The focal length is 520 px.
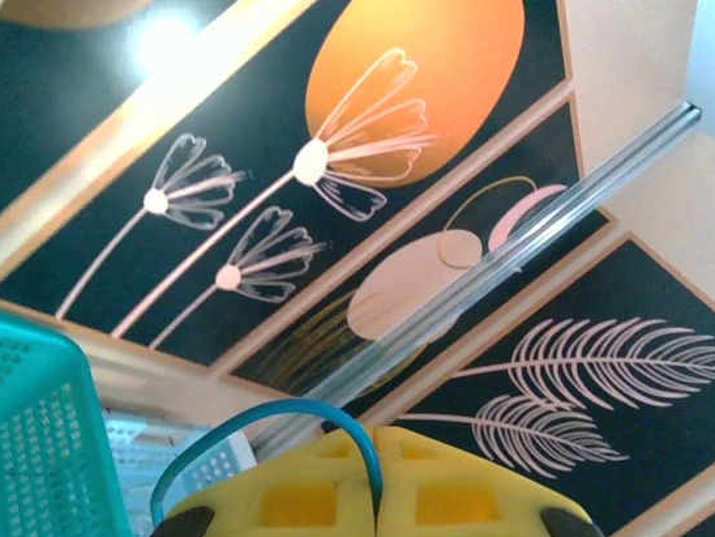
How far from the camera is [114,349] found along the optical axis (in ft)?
1.954

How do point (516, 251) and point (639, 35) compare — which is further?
point (516, 251)

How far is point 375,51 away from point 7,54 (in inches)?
11.55

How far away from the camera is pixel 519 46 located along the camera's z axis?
0.569 m

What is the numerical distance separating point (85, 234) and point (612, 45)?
0.651 metres

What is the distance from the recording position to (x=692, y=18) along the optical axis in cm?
68.9

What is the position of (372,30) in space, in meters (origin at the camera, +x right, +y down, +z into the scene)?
(0.014, -0.215, 0.464)

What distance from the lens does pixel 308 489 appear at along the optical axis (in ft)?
0.236

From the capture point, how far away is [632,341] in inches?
30.20

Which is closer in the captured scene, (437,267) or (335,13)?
(335,13)

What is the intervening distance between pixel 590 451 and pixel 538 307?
9.01 inches

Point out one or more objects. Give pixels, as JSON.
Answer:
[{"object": "blue cable", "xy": [243, 421]}]

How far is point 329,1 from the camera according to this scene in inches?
16.71

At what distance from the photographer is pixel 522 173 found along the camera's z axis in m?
0.754

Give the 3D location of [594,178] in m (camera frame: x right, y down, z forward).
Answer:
(0.394, -0.150, 0.851)

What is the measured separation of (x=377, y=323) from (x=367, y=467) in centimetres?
79.3

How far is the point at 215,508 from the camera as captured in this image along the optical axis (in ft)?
0.211

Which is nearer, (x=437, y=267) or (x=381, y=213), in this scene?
(x=381, y=213)
